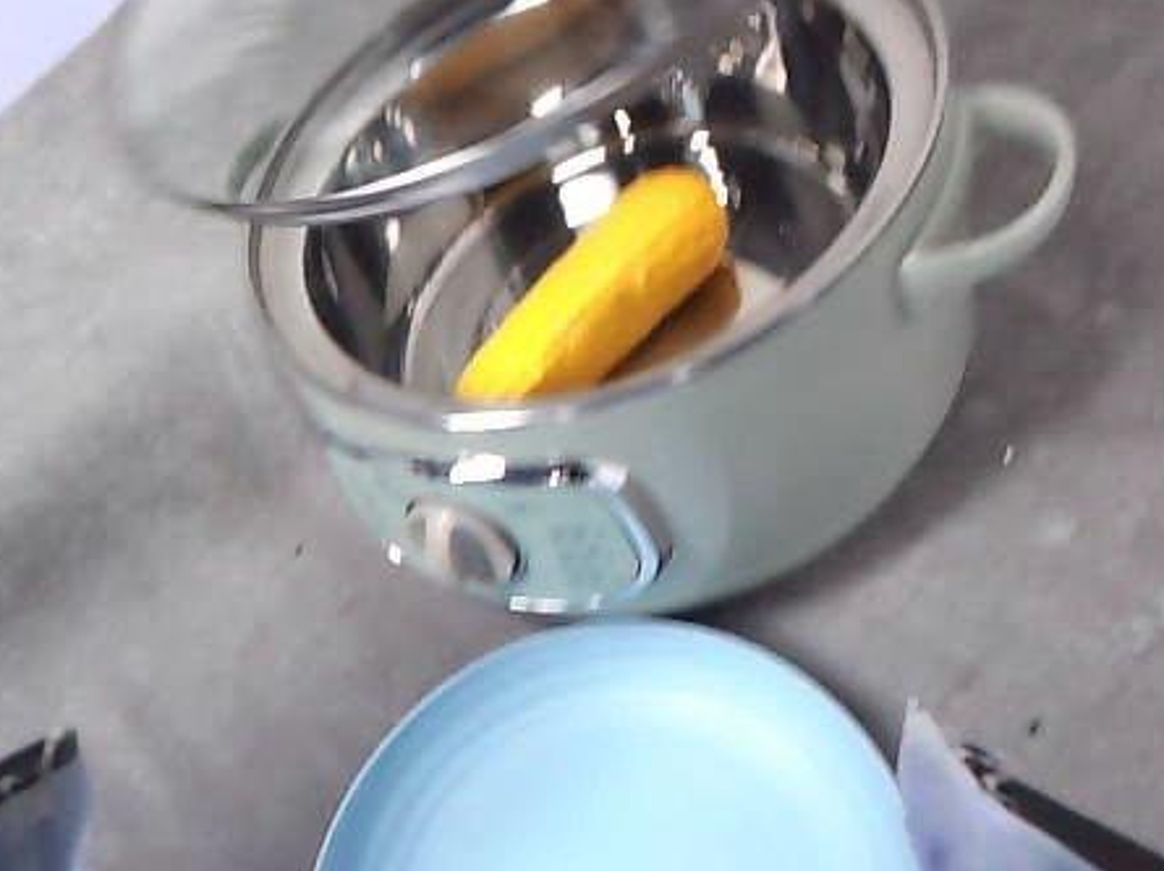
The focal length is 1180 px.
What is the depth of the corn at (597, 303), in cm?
42.9
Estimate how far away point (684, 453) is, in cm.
34.4
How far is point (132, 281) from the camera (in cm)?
66.8
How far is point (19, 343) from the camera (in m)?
0.669
